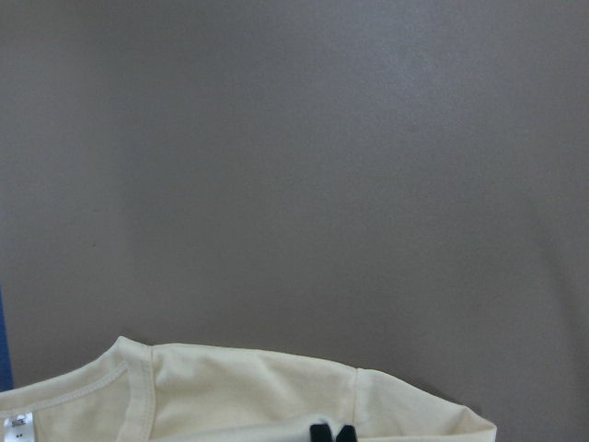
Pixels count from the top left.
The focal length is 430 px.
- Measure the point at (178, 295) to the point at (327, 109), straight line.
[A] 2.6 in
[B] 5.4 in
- [B]
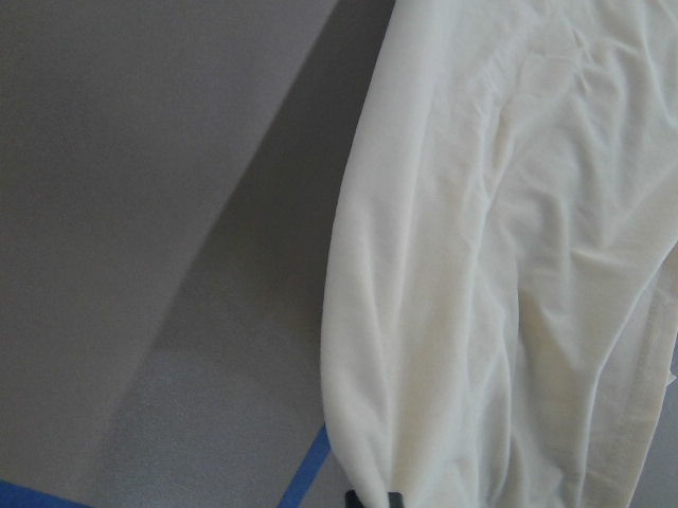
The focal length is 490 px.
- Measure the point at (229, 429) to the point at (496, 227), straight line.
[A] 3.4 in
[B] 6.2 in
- [B]
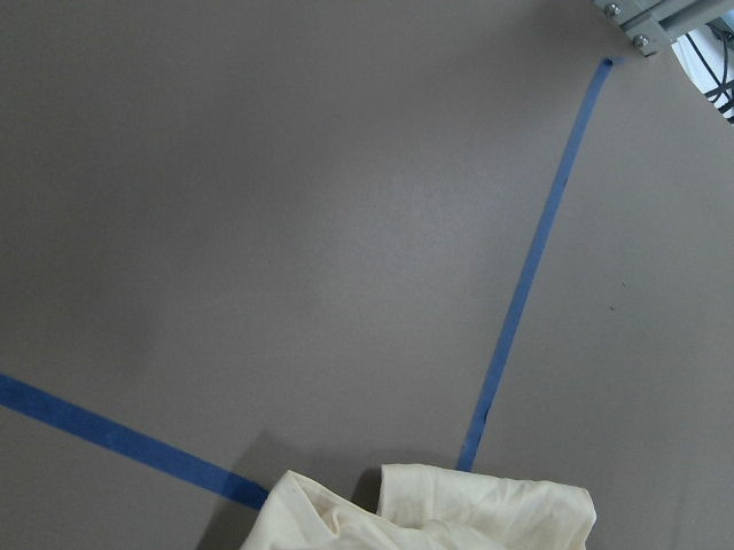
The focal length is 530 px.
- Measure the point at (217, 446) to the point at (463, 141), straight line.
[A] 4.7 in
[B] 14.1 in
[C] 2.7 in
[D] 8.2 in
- [D]
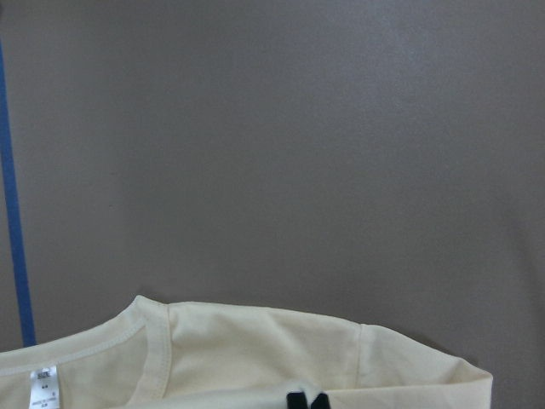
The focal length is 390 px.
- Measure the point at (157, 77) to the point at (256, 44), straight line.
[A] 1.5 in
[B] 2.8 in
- [B]
